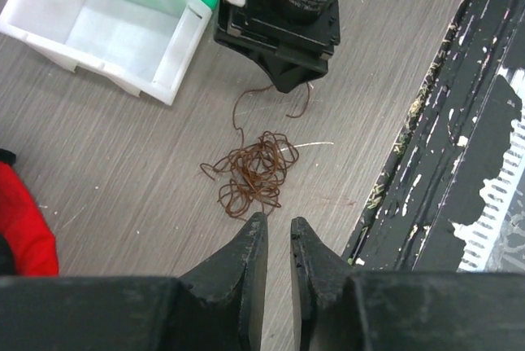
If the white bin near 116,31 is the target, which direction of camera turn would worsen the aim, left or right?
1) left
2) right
2)
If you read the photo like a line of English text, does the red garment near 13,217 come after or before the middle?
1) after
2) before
2)
